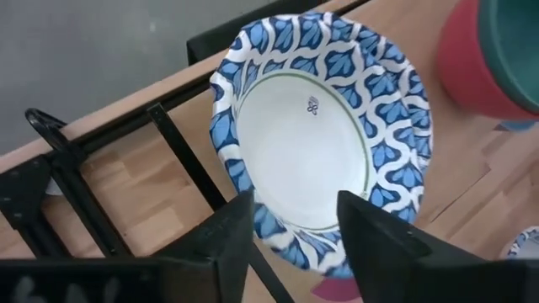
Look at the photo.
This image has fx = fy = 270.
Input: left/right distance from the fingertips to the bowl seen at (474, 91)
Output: right 6.8 inches
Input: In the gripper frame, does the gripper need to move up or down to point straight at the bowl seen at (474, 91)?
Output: up
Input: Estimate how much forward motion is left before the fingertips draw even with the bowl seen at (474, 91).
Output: approximately 6.0 inches
